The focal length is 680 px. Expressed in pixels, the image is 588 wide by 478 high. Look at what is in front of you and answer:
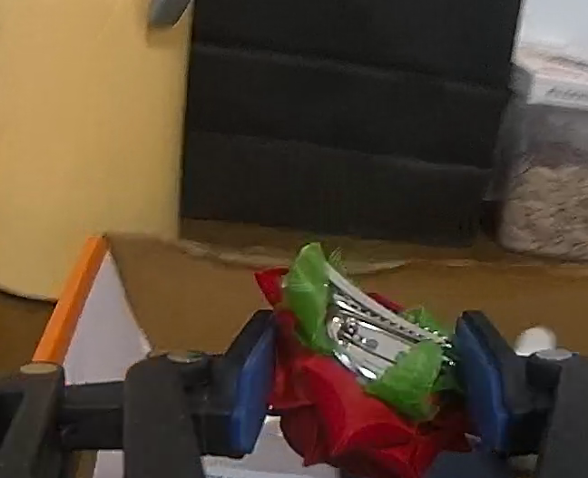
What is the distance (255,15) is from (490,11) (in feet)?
0.545

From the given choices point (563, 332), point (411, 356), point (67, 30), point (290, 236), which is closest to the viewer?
point (411, 356)

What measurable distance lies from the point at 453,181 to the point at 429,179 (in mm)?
18

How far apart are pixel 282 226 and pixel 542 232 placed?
0.655 feet

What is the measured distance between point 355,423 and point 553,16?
0.533 metres

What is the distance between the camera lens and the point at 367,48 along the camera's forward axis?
462 mm

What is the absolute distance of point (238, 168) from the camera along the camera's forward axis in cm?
49.6

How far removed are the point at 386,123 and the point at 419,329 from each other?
14.00 inches

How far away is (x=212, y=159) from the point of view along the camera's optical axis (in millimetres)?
494

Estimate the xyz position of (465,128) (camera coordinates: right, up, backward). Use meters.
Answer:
(0.125, 0.080, -0.477)

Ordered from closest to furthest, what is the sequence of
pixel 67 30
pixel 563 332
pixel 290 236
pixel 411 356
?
pixel 411 356 → pixel 67 30 → pixel 563 332 → pixel 290 236

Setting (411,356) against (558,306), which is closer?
(411,356)

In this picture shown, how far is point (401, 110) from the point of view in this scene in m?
0.476

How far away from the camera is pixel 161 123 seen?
371 mm

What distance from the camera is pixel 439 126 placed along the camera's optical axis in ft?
1.570

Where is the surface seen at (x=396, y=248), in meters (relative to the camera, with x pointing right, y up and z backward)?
(0.076, -0.007, -0.502)

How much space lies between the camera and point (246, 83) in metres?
0.474

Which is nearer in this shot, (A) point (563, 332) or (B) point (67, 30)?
(B) point (67, 30)

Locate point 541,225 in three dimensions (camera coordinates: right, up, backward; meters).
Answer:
(0.189, 0.008, -0.497)

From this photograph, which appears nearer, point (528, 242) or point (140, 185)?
point (140, 185)

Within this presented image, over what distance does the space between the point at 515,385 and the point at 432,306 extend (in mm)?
227

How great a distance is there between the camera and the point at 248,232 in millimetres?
501

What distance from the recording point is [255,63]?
1.536 ft
